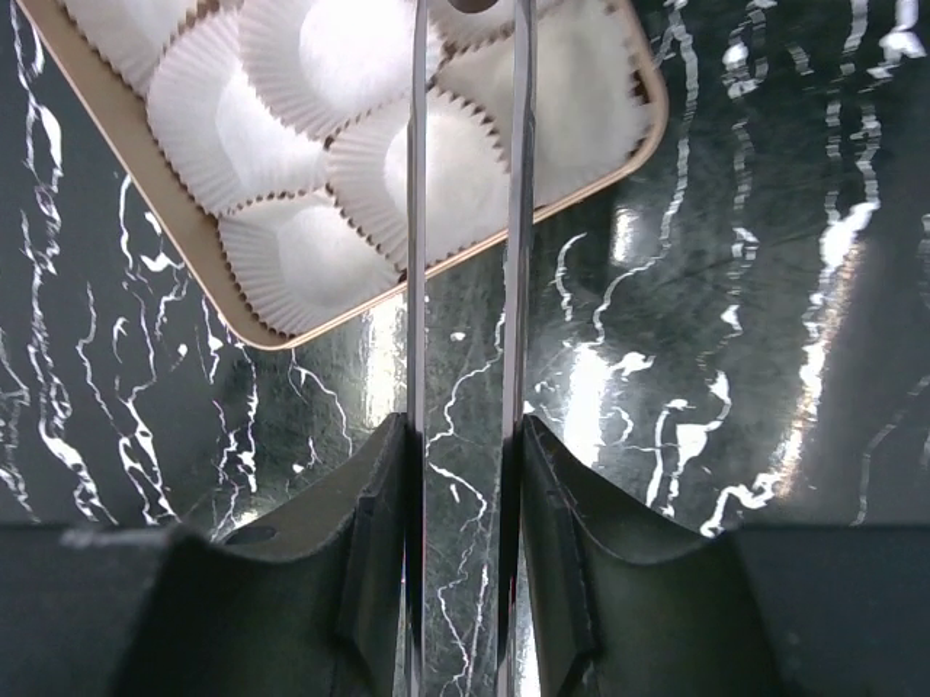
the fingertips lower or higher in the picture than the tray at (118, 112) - Lower
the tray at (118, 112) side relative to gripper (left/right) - Left
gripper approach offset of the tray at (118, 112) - 0.137 meters
